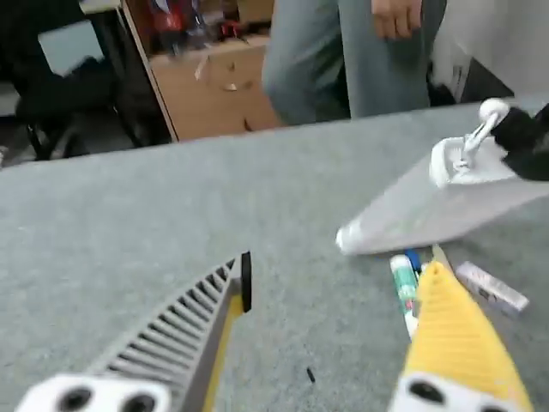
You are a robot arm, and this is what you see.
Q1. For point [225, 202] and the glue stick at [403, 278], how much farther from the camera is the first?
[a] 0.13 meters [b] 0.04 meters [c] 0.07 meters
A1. a

